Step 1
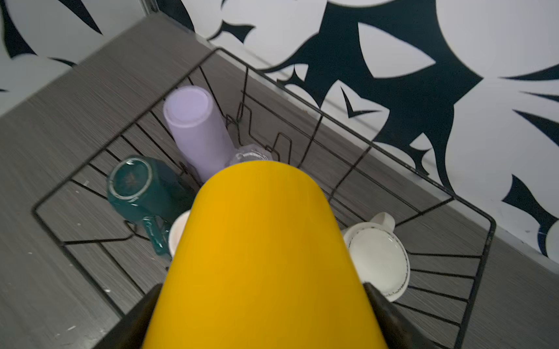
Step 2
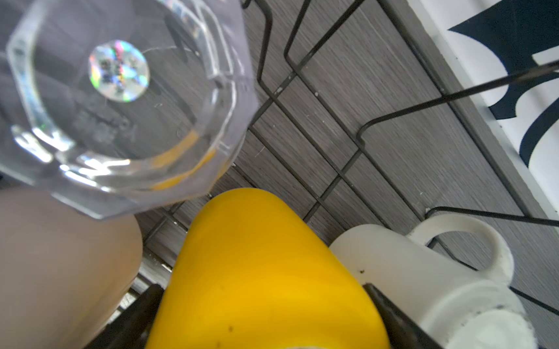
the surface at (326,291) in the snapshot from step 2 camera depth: 0.06 metres
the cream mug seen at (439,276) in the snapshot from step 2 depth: 0.11 metres
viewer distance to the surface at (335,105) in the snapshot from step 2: 0.19 metres
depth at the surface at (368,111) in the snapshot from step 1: 0.43 metres
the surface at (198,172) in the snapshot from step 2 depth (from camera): 0.06 metres
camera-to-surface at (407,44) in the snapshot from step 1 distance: 0.32 metres
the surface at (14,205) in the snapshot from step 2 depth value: 0.07 metres
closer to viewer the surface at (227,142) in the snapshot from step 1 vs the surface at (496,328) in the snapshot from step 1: the surface at (227,142) in the snapshot from step 1
